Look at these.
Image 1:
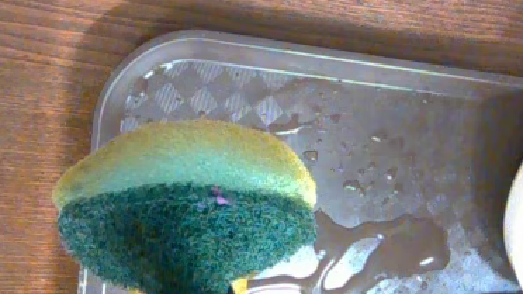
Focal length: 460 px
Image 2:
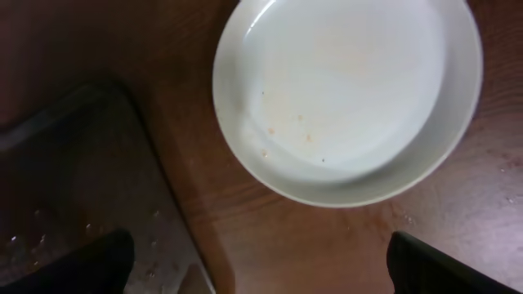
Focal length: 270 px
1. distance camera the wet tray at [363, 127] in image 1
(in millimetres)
It's about 266 mm away.
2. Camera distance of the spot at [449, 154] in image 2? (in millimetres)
Somewhere near 205 mm.
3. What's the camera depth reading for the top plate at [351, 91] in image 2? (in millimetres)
Estimated at 217 mm.
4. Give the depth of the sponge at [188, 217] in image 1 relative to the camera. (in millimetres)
Approximately 74 mm.
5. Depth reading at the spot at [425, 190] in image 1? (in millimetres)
The camera is 291 mm from the spot at [425, 190] in image 1.
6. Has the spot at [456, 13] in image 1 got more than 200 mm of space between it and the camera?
Yes
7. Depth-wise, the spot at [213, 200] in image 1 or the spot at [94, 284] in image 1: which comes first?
It's the spot at [213, 200] in image 1.
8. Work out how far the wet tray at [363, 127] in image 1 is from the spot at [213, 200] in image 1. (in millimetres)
Somewhere around 203 mm.
